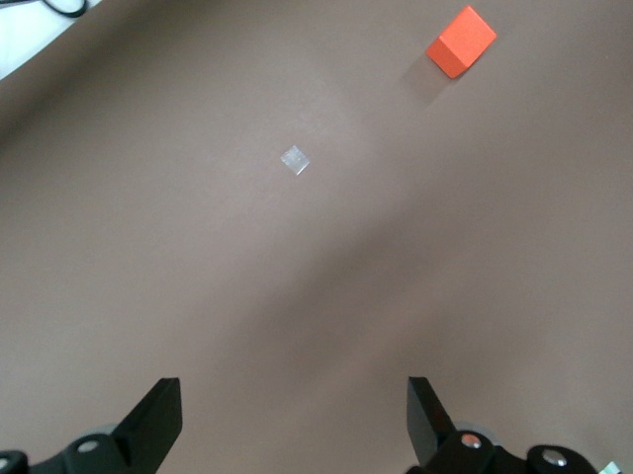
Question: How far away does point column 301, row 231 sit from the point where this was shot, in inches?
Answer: 19.5 in

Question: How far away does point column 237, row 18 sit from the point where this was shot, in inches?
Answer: 18.1 in

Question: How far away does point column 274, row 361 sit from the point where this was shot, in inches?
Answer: 20.3 in

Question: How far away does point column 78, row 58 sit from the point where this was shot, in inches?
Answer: 17.5 in

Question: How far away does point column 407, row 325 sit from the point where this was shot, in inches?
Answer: 20.5 in

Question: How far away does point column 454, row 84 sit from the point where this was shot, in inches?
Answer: 19.1 in

